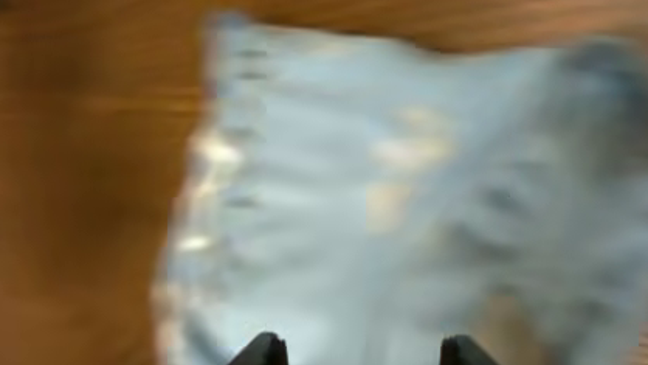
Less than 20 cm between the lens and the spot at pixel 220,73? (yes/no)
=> No
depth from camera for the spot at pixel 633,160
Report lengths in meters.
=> The camera is 0.17 m from the spot at pixel 633,160.
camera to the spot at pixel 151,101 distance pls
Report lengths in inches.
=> Around 12 in.
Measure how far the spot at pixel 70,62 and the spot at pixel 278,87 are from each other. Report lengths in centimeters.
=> My estimate is 17 cm.
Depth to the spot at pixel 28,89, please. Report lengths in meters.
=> That's 0.37 m.
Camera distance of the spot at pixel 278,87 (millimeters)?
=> 249 mm, roughly.
